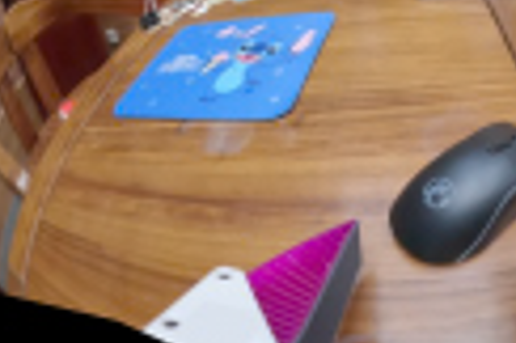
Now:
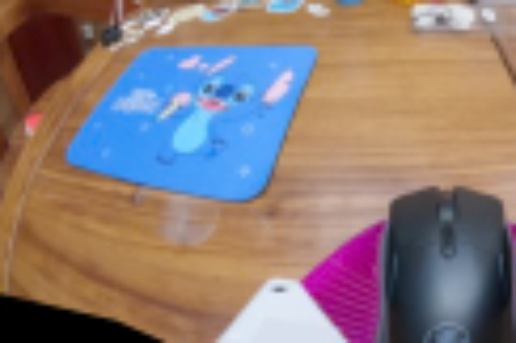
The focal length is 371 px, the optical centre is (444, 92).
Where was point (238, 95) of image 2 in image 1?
[270, 50]
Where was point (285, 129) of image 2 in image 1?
[309, 68]
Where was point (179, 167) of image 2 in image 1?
[220, 103]
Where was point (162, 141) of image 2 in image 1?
[205, 87]
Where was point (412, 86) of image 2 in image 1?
[413, 35]
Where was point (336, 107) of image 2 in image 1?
[350, 52]
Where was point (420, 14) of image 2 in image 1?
out of view
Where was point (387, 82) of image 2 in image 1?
[392, 33]
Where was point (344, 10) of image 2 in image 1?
out of view
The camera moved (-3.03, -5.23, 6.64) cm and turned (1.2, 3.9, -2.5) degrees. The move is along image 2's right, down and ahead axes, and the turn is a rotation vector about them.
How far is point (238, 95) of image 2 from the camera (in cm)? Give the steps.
In image 1: (270, 50)
Lens distortion: too large to triangulate
Depth ≈ 30.7 cm
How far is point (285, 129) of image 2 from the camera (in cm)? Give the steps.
In image 1: (309, 68)
Lens distortion: too large to triangulate
Depth ≈ 27.8 cm
